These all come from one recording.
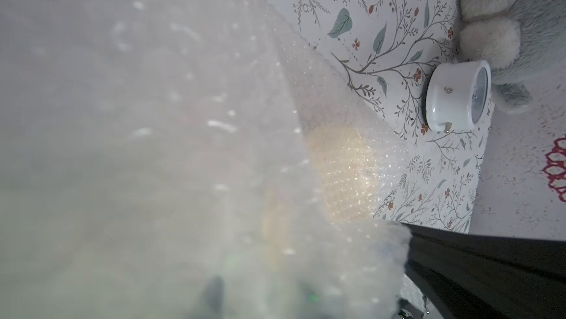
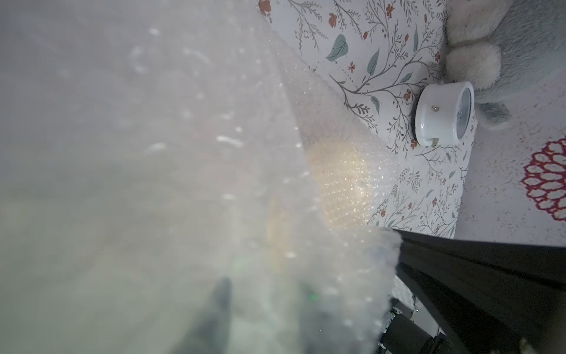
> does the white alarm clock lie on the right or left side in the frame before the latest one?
right
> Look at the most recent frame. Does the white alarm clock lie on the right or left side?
right
